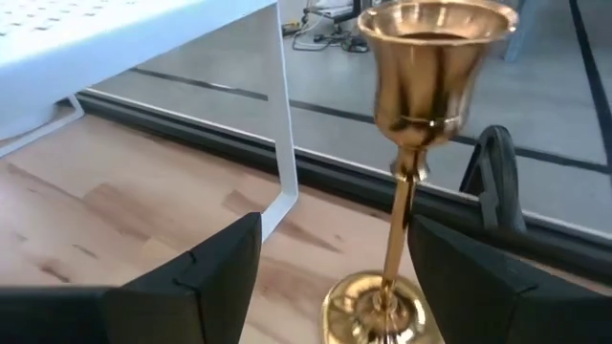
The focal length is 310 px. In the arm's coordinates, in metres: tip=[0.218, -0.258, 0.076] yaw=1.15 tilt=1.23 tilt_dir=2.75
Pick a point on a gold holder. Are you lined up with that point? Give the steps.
Gold holder: at (383, 299)
Going straight down, the gripper lands at: (337, 330)
Error right in the picture ≈ 0.023 m
Error up in the picture ≈ 0.004 m
Picture right, in the arm's axes = (cos(yaw), sin(yaw)) = (cos(1.15), sin(1.15)) = (0.408, 0.913)
Picture up, in the arm's axes = (-sin(yaw), cos(yaw)) = (-0.913, 0.408)
Move = error right × picture right + error up × picture up = 0.023 × (0.408, 0.913) + 0.004 × (-0.913, 0.408) = (0.006, 0.023) m
Target = tip + move = (0.218, -0.258) + (0.006, 0.023) = (0.224, -0.235) m
Length of the move = √(0.006² + 0.023²) = 0.024 m
Lined up (within 0.02 m)? 0.024 ≥ 0.02, so no
